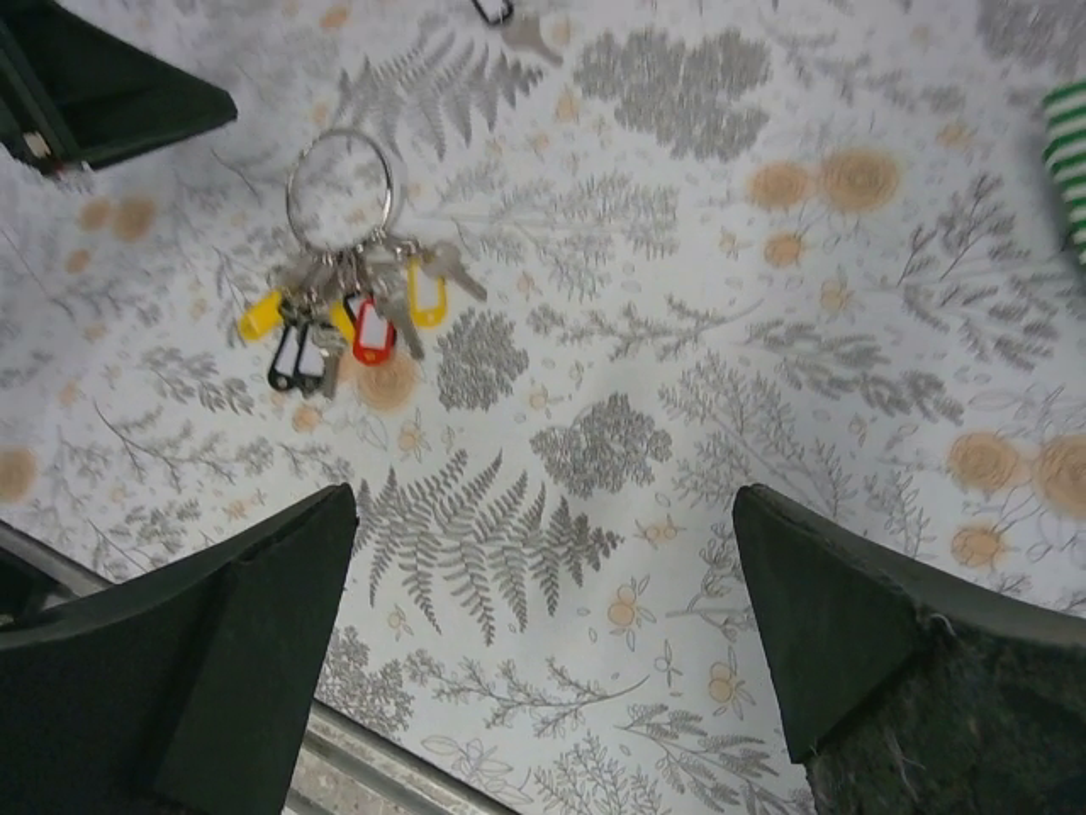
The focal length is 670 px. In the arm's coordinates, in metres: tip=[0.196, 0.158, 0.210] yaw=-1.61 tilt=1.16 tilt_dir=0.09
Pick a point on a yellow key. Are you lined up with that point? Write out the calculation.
Yellow key: at (262, 318)
Spot straight below the gripper: (658, 555)
Gap right in the picture ≈ -0.251 m
Gap up in the picture ≈ 0.155 m
Picture right, in the arm's axes = (cos(yaw), sin(yaw)) = (cos(-1.61), sin(-1.61)) = (-0.039, -0.999)
Picture up, in the arm's axes = (-sin(yaw), cos(yaw)) = (0.999, -0.039)
Move = gap right × picture right + gap up × picture up = -0.251 × (-0.039, -0.999) + 0.155 × (0.999, -0.039) = (0.165, 0.245) m
New position = tip + move = (0.196, 0.158) + (0.165, 0.245) = (0.361, 0.403) m
Length of the move = √(0.165² + 0.245²) = 0.295 m
Lined up (within 0.02 m)? 0.295 ≥ 0.02, so no
